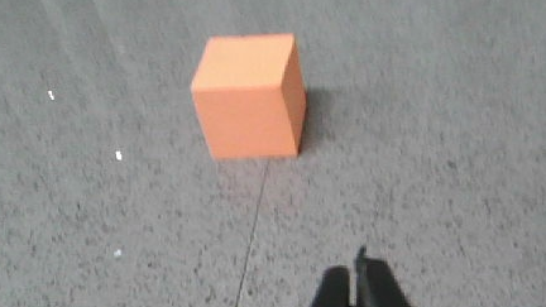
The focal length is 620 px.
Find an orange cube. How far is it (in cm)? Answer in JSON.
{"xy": [247, 87], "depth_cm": 38.9}
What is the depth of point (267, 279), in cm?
34.9
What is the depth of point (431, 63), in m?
0.49
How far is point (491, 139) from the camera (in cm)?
42.1
